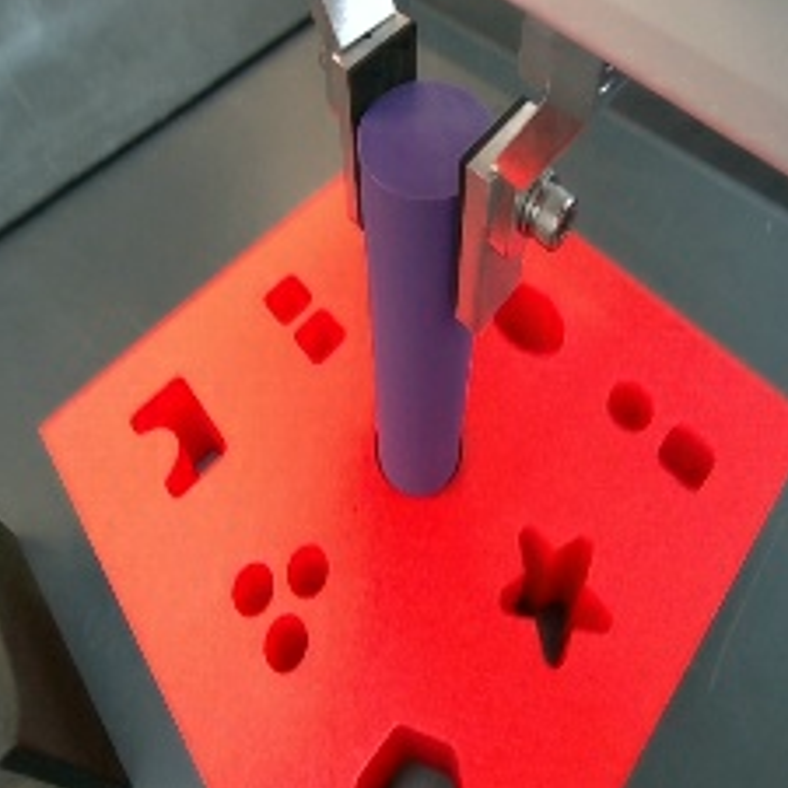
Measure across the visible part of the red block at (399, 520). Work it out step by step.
Real span ≈ 24.7 cm
Opposite edges: (112, 367), (680, 671)
Apparent span = sqrt((680 - 112)^2 + (671 - 367)^2) = 644 px
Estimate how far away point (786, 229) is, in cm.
33.5
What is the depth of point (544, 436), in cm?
22.1
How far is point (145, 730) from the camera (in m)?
0.228
